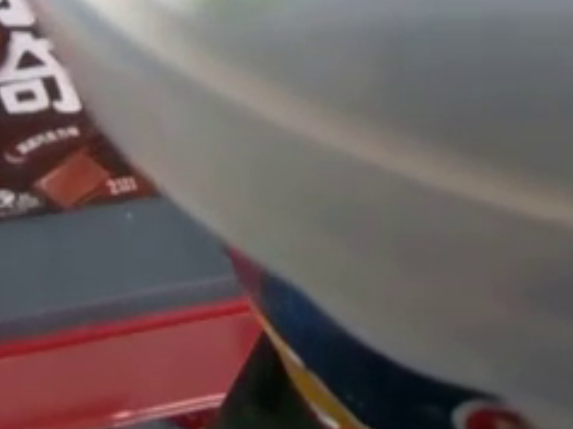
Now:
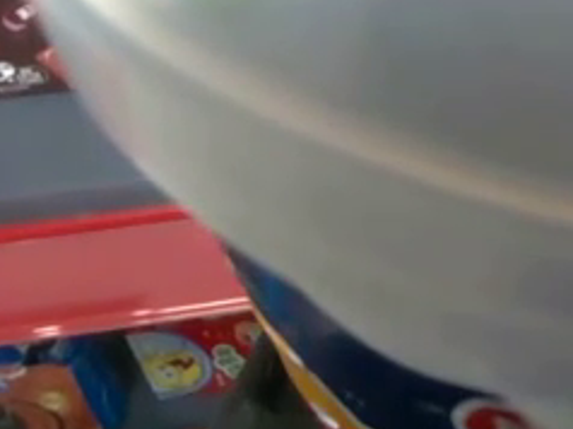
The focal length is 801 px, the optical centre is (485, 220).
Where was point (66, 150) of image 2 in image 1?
[62, 268]
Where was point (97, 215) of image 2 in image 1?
[92, 327]
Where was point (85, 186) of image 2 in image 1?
[81, 301]
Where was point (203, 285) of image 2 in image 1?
[190, 385]
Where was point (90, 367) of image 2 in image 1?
out of view
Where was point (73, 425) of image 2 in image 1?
out of view
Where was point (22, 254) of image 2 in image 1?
[25, 366]
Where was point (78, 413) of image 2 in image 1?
out of view
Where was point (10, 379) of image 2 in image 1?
out of view
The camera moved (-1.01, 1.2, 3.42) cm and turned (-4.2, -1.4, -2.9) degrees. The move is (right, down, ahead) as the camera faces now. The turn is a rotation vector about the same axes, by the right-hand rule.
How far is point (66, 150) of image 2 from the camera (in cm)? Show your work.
In image 1: (62, 268)
Lens distortion: small
Without the rotation = (62, 268) rotated by (4.2, 1.4, 2.9) degrees = (87, 188)
Parallax in y = 188 - 150 = 38 px
Pixels from centre = 188 - 220 = -32 px
Depth = (focal length × move down - pixels from centre × move ahead) / parallax = (801 × 1.2 - (-32) × 3.42) / 38 = (961.2 - (-109.44)) / 38 = 1070.64 / 38 = 28.2 cm
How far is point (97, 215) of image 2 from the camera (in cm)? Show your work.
In image 1: (92, 327)
Lens distortion: small
Without the rotation = (92, 327) rotated by (4.2, 1.4, 2.9) degrees = (115, 248)
Parallax in y = 248 - 215 = 33 px
Pixels from centre = 248 - 220 = 28 px
Depth = (focal length × move down - pixels from centre × move ahead) / parallax = (801 × 1.2 - 28 × 3.42) / 33 = (961.2 - 95.76) / 33 = 865.44 / 33 = 26.2 cm
